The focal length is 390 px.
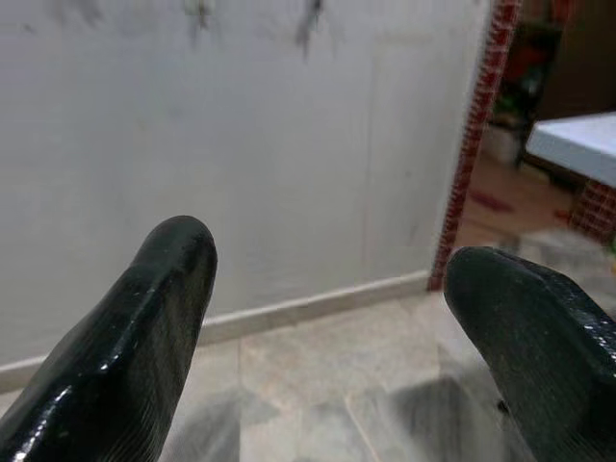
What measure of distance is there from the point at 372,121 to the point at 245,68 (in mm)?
342

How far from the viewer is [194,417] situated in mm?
941

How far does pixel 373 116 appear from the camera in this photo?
98.7 cm

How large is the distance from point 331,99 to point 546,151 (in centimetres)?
48.0

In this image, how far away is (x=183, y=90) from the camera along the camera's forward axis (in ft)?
2.690

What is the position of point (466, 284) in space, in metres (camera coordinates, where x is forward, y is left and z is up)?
(0.097, -0.039, -0.014)

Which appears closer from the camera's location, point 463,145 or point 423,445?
point 423,445

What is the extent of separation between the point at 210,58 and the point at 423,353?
944 mm

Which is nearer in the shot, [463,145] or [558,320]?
[558,320]

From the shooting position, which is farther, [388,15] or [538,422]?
[388,15]

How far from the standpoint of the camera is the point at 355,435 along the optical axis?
91.2cm

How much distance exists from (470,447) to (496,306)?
996 mm

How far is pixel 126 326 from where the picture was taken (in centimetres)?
6.0

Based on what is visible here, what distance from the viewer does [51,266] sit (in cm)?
88.4

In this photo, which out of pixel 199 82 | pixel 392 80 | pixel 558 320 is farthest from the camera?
pixel 392 80

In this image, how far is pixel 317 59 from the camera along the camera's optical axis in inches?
34.62

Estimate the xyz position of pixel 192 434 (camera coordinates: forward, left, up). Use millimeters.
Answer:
(905, 275, -475)

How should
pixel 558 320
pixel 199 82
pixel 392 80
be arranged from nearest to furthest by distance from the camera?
pixel 558 320 → pixel 199 82 → pixel 392 80

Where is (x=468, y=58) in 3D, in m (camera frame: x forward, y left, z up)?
(1.001, -0.406, 0.443)

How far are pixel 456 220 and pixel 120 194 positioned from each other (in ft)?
3.127

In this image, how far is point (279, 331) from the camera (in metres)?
1.178

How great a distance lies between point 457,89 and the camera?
1.033m

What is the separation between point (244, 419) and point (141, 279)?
985mm
